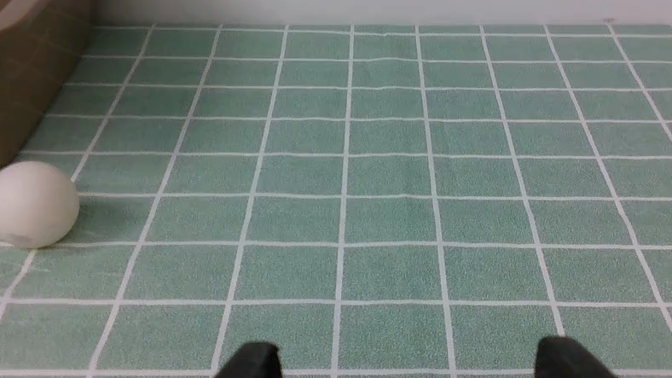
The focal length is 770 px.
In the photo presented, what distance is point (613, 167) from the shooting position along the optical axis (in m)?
0.422

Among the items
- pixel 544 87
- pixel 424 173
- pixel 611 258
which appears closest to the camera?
pixel 611 258

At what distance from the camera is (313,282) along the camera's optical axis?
0.354m

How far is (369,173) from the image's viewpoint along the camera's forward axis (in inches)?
16.67

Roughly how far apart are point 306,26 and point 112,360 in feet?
1.088

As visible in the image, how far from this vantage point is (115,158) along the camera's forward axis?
442mm

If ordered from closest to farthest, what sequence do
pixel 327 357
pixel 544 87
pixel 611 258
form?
pixel 327 357 → pixel 611 258 → pixel 544 87

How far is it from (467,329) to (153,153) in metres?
0.214

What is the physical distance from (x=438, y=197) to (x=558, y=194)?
0.209 feet

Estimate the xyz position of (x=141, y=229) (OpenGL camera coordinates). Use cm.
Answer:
(-9.6, -2.0, -38.8)

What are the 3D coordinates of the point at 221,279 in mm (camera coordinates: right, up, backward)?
(-52, -41, -357)

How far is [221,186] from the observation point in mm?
418

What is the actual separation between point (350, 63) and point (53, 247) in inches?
9.44

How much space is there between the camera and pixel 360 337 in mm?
325

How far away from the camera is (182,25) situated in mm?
588

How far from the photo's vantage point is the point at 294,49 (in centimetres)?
55.2

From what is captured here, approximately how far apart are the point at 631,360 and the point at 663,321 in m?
0.030

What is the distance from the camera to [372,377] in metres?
0.307

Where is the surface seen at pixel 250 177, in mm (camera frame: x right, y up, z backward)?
(-46, 6, -423)

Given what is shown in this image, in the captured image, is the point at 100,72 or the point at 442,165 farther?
the point at 100,72

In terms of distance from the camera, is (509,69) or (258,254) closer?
(258,254)

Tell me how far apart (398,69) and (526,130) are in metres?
0.108

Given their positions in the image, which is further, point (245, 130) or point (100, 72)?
point (100, 72)
